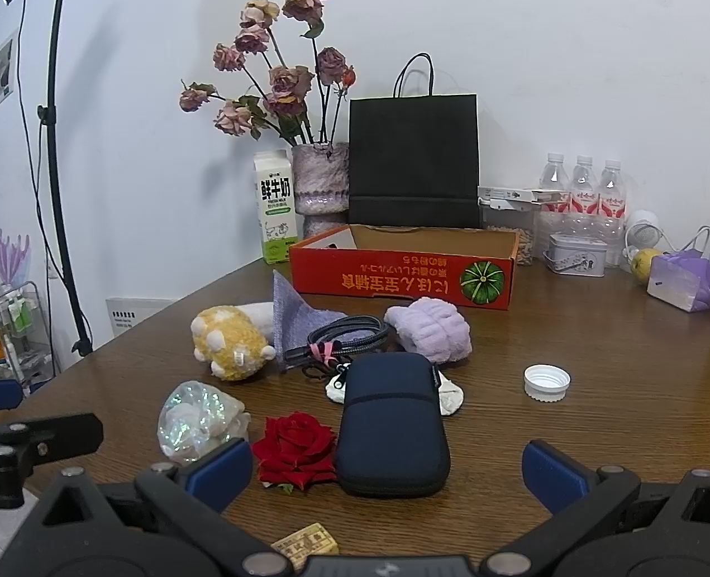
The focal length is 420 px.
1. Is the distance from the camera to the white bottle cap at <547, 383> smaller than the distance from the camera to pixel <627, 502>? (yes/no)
No.
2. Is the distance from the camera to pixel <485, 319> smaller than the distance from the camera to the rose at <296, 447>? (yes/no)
No.
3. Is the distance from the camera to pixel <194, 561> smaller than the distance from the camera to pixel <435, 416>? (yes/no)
Yes.
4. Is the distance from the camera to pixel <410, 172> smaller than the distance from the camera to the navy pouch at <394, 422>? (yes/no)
No.
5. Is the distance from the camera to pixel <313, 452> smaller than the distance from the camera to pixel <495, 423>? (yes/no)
Yes.
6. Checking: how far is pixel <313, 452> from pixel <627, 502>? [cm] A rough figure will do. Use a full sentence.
In the real scene, pixel <313, 452> and pixel <627, 502> are separated by 20 cm, point to point.
